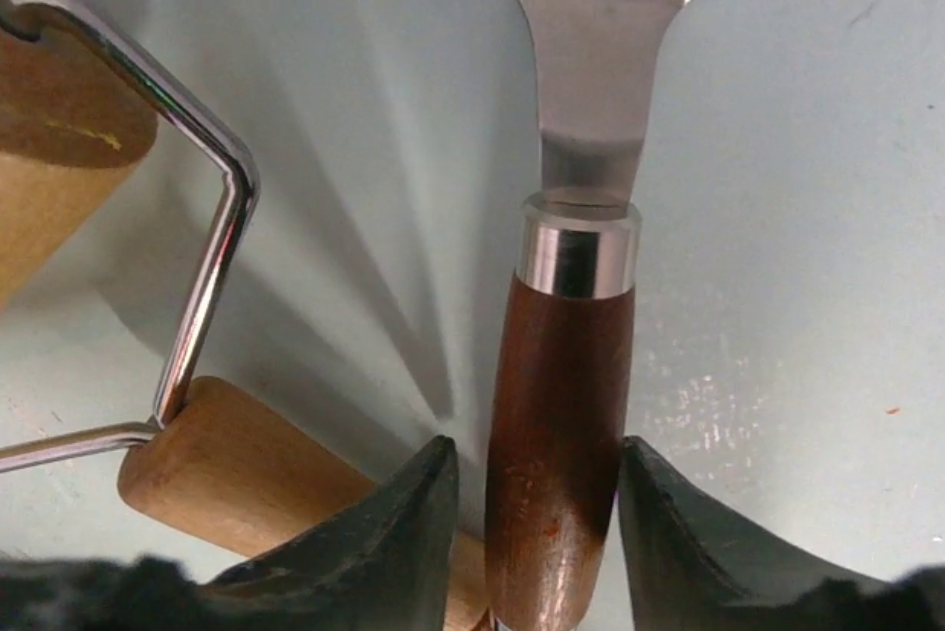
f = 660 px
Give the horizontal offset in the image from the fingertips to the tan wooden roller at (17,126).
left by 59 mm
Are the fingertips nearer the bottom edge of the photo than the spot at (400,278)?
yes
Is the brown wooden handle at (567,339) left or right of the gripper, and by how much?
right by 6 mm
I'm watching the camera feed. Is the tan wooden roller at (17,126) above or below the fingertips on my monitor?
above
